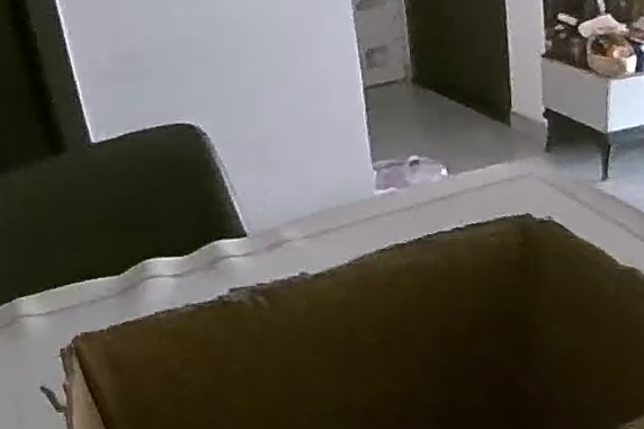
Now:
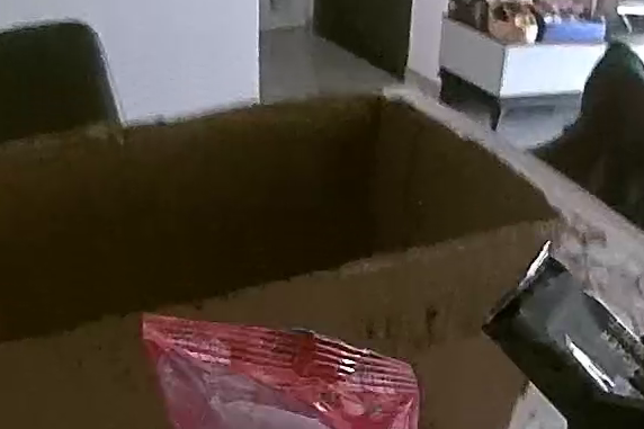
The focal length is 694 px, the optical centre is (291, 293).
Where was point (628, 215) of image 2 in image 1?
out of view
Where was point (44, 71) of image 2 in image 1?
[159, 184]
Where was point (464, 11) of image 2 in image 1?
[561, 49]
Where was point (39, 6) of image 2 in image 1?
[142, 100]
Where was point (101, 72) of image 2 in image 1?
[217, 175]
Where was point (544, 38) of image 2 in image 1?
out of view
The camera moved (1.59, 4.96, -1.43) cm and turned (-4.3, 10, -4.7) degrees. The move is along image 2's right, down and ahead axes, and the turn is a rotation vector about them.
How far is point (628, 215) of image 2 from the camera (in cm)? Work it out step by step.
Same point in image 1: out of view, so can't triangulate
Depth ≈ 76.5 cm
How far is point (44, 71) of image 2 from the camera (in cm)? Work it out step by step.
Same point in image 1: (159, 184)
Lens distortion: too large to triangulate
Depth ≈ 66.3 cm
